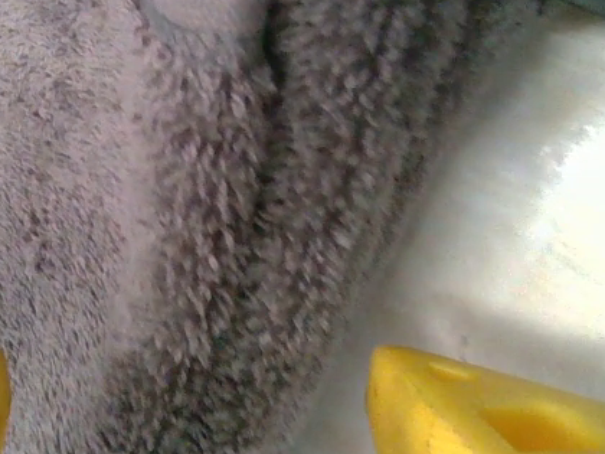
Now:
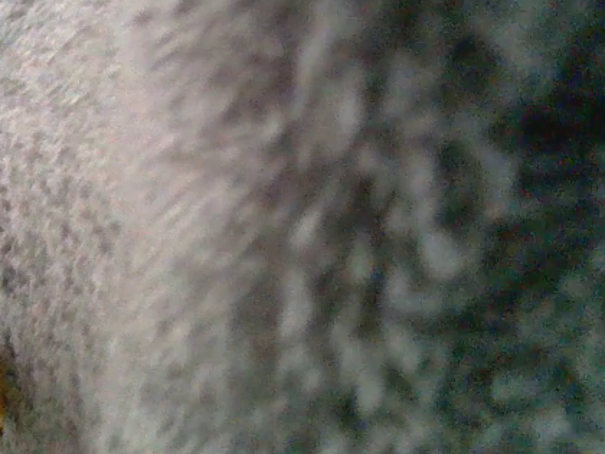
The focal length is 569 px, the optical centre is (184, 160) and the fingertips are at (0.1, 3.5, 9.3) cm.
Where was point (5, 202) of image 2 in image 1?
[46, 219]
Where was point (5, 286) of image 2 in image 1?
[37, 267]
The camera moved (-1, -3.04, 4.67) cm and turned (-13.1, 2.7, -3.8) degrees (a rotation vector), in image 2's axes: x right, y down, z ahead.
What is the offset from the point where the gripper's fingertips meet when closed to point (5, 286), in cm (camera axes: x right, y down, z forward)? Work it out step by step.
Match in image 1: (37, 267)
Lens distortion: small
With the camera's turn undone = (37, 267) rotated by (13.1, -2.7, 3.8) degrees = (8, 125)
Parallax in y = 125 - 286 = -161 px
Pixels from centre = 125 - 160 = -35 px
Depth = (focal length * move down - pixels from centre * move ahead) / parallax = (569 * (-3.04) - (-35) * 4.67) / (-161) = (-1729.76 - (-163.45)) / (-161) = -1566.31 / (-161) = 9.7 cm
Right of the camera = (x - centre x) * depth / focal length = (5 - 184) * 9.7 / 569 = -3.1 cm
Down from the camera = (y - centre y) * depth / focal length = (286 - 160) * 9.7 / 569 = 2.1 cm
From the fingertips = (right, down, depth) - fingertips = (-3.1, 2.1, 9.7) - (0.1, 3.5, 9.3) = (-3.2, -1.4, 0.4) cm
Would the fingertips close on that exact spot? maybe
